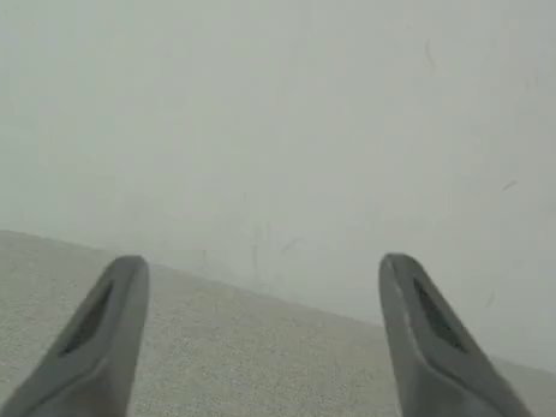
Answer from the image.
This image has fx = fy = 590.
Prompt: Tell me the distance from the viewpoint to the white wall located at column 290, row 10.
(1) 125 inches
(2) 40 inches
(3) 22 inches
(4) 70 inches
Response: (3)

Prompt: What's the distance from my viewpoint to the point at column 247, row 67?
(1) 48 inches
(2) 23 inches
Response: (2)

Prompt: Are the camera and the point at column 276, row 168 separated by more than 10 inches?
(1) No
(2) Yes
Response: (2)

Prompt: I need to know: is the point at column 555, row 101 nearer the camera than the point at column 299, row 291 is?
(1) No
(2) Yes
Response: (2)

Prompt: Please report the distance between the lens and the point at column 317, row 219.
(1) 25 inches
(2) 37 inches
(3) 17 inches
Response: (1)

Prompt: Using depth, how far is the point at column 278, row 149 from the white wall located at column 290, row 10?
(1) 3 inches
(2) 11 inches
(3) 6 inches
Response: (3)

